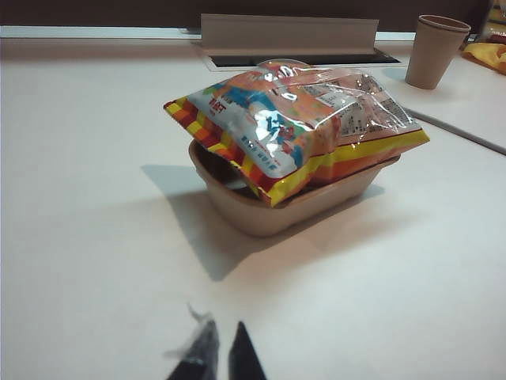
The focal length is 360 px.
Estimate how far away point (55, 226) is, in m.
0.273
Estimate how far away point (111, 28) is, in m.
0.612
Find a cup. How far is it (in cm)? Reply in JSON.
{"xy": [439, 37], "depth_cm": 54.8}
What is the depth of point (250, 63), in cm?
60.5
